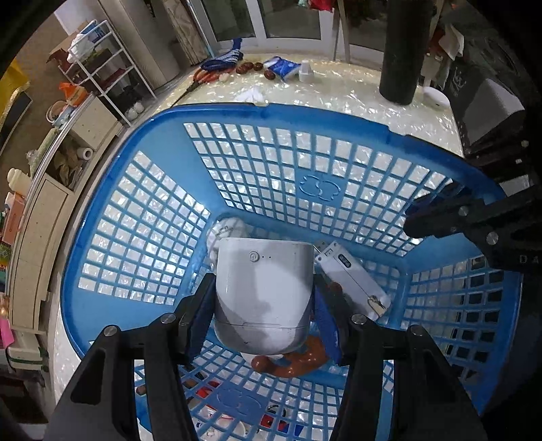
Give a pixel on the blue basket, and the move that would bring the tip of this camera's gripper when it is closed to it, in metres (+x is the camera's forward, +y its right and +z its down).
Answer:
(216, 115), offset (-0.027, -0.028, -0.096)

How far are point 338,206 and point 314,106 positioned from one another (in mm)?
219

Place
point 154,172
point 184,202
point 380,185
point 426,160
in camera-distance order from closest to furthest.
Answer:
point 426,160
point 380,185
point 154,172
point 184,202

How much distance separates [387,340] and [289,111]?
0.11 m

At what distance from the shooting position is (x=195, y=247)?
0.21 meters

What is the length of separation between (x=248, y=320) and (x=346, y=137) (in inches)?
3.77

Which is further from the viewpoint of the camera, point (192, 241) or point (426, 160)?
point (192, 241)

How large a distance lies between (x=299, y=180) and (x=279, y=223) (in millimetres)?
74

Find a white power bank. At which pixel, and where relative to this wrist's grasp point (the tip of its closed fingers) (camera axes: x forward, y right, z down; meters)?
(263, 292), offset (-0.041, -0.001, -0.005)

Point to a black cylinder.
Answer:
(402,51)

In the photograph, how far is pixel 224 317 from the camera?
92 mm

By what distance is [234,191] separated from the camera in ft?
0.62

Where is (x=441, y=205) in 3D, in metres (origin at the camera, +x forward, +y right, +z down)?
(0.088, 0.101, -0.011)

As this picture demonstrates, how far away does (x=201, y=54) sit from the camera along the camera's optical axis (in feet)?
4.19

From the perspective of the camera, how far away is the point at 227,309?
91 millimetres

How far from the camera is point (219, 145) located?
5.38 inches

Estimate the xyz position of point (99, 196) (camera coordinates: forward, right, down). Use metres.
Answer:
(0.109, -0.116, -0.020)

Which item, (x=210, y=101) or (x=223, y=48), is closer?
(x=210, y=101)

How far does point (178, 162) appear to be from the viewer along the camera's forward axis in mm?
153

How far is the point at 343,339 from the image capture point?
0.210 feet
